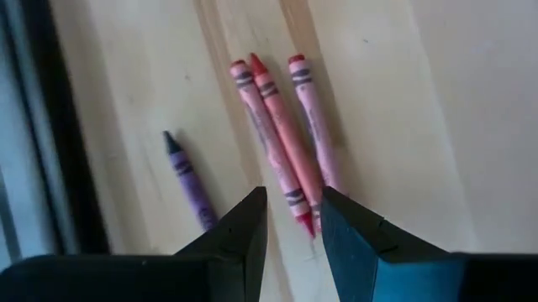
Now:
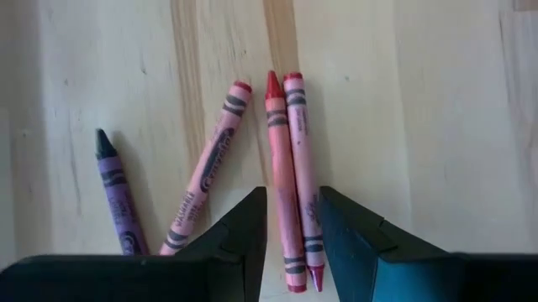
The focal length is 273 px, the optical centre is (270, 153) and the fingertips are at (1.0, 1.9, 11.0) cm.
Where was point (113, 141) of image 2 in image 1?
[177, 138]
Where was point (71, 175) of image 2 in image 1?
[149, 174]
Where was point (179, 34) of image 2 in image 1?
[210, 41]
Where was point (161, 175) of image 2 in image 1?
[220, 159]
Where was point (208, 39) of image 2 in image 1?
[234, 37]
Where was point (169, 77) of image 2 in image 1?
[208, 78]
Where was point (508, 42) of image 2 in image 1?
out of view
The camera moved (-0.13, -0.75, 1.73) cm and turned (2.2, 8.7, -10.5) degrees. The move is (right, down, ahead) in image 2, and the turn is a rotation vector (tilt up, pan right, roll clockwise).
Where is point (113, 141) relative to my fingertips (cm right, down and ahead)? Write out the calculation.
Match in image 1: (177, 138)
Lens distortion: small
Corrected for the turn = (177, 138) rotated by (-2.2, -8.7, 10.5) degrees = (132, 126)
Shift in x = 132 - 113 = 19 px
Pixels from centre = 132 - 270 = -138 px
Depth = (focal length × move right - pixels from centre × move ahead) / shift = (273 × (-0.13) - (-138) × 1.73) / 19 = (-35.49 - (-238.74)) / 19 = 203.25 / 19 = 10.7 cm
Right of the camera = (x - centre x) × depth / focal length = (113 - 270) × 10.7 / 273 = -6.2 cm
Down from the camera = (y - centre y) × depth / focal length = (141 - 153) × 10.7 / 273 = -0.5 cm
Offset = (right, down, depth) - fingertips = (-6.2, -0.5, 10.7) - (1.0, 1.9, 11.0) = (-7.2, -2.4, -0.3) cm
Between the fingers? no
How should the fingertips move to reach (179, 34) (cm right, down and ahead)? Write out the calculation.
Match in image 1: (210, 41)
Lens distortion: small
Corrected for the turn = (210, 41) rotated by (-2.2, -8.7, 10.5) degrees = (188, 36)
Shift in x = 188 - 179 = 9 px, too small to triangulate
Depth ≈ 11.5 cm
Right of the camera = (x - centre x) × depth / focal length = (179 - 270) × 11.5 / 273 = -3.8 cm
Down from the camera = (y - centre y) × depth / focal length = (34 - 153) × 11.5 / 273 = -5.0 cm
Offset = (right, down, depth) - fingertips = (-3.8, -5.0, 11.5) - (1.0, 1.9, 11.0) = (-4.8, -6.9, 0.5) cm
Between the fingers? no
